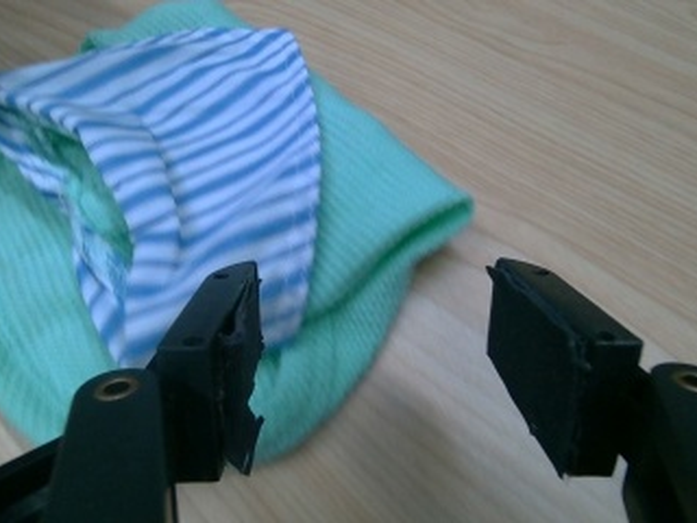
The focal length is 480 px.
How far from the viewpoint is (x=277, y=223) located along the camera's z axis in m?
0.123

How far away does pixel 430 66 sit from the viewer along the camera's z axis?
0.203m

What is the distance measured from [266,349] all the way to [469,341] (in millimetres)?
60

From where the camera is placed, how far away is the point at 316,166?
0.449ft

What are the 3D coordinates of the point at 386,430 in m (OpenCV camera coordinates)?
(0.010, 0.045, 0.127)

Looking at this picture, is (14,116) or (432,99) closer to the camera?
(14,116)

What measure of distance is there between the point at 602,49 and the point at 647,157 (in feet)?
0.208

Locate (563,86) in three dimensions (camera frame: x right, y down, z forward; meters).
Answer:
(0.088, -0.072, 0.197)

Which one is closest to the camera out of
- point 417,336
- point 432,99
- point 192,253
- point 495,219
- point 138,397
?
point 138,397

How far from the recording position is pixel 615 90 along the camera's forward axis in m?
0.195

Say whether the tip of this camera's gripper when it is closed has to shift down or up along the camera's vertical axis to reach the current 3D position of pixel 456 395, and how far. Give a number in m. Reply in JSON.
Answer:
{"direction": "down", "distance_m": 0.031}

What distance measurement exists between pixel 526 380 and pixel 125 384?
0.216 feet

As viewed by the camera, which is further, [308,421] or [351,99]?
[351,99]

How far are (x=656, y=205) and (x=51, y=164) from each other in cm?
20.2

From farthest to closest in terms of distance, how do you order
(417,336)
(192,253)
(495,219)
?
(495,219), (417,336), (192,253)

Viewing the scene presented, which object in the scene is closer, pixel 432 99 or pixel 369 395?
pixel 369 395

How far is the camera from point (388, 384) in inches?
5.25

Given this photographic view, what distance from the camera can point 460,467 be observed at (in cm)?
12.3

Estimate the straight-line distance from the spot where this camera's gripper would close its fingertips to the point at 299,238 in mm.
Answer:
24

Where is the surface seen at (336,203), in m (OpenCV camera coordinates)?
(-0.003, -0.016, 0.135)

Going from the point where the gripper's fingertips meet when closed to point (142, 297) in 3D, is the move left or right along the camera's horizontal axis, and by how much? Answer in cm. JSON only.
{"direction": "left", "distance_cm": 5.2}

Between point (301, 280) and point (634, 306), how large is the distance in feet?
0.341

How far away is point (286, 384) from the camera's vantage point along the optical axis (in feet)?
0.399

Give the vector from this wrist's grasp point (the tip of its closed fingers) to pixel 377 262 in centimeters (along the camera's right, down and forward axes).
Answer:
(0.2, -0.6, 1.7)

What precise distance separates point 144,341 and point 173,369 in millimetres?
36

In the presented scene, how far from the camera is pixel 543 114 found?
18.8 centimetres

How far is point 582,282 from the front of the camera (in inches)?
5.92
